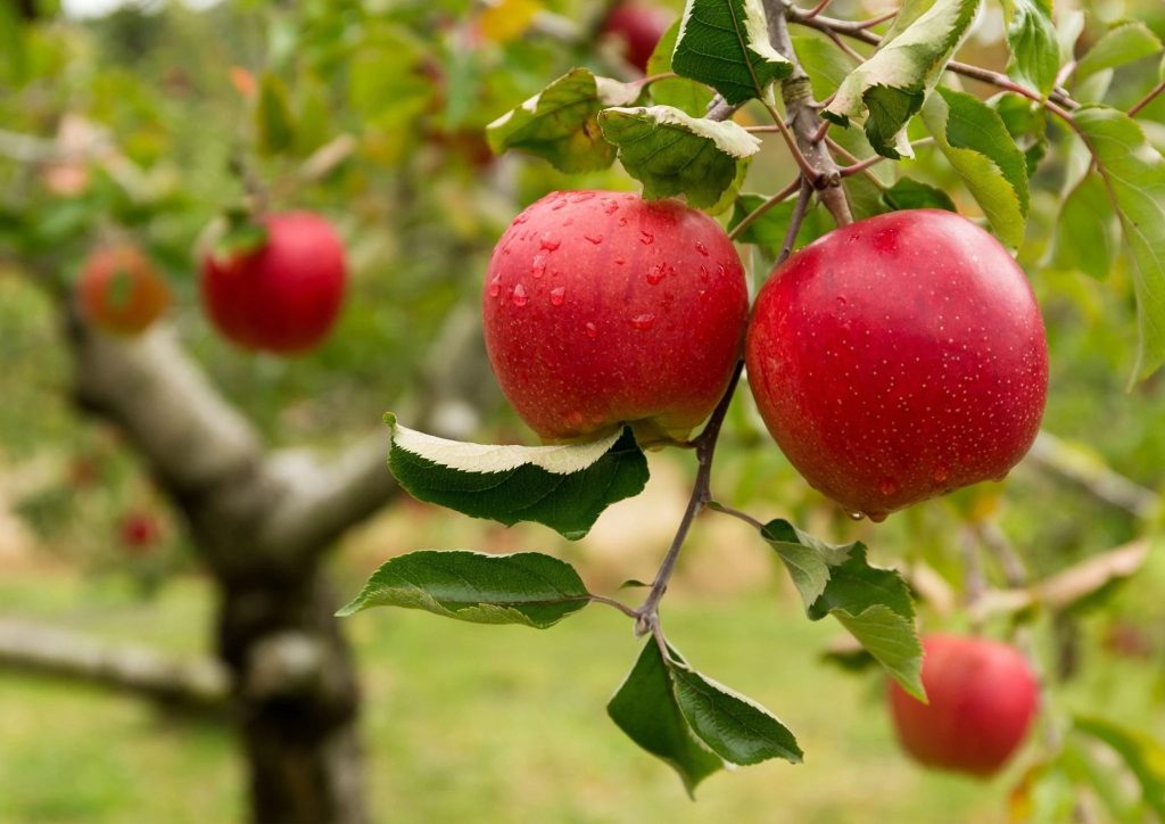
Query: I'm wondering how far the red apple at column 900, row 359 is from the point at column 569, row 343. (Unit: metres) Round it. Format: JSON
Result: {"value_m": 0.09}
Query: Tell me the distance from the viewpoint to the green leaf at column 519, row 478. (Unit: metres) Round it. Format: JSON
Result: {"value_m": 0.46}
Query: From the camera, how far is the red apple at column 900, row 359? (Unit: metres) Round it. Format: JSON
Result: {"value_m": 0.45}
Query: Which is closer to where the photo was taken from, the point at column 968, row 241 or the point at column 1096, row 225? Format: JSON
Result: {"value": "point at column 968, row 241"}
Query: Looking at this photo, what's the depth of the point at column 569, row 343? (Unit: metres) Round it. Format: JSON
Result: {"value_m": 0.47}
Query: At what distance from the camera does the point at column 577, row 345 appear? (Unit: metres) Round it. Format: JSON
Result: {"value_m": 0.47}
